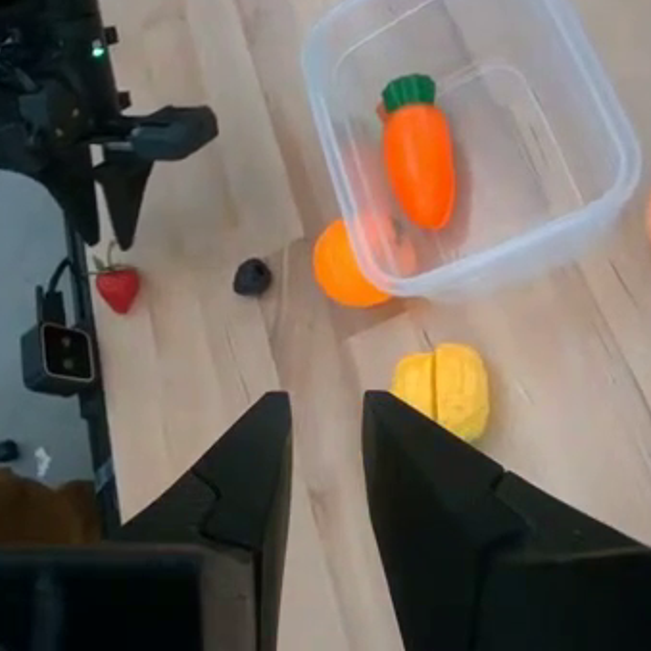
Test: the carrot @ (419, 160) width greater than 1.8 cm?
Yes.
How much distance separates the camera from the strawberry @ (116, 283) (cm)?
47
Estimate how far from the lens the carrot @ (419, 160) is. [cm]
34
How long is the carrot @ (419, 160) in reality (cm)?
9
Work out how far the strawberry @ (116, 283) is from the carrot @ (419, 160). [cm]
25
